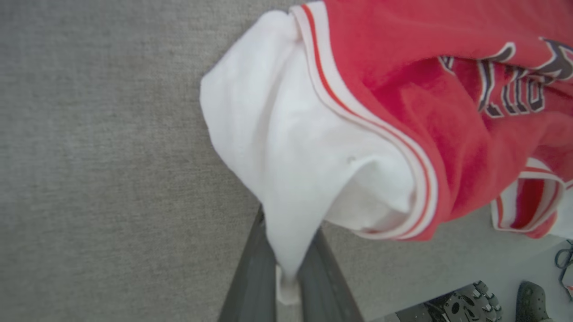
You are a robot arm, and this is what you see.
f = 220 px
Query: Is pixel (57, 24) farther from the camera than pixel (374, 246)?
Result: No.
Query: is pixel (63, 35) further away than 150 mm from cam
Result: No.
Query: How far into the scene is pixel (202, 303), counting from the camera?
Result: ~110 mm.
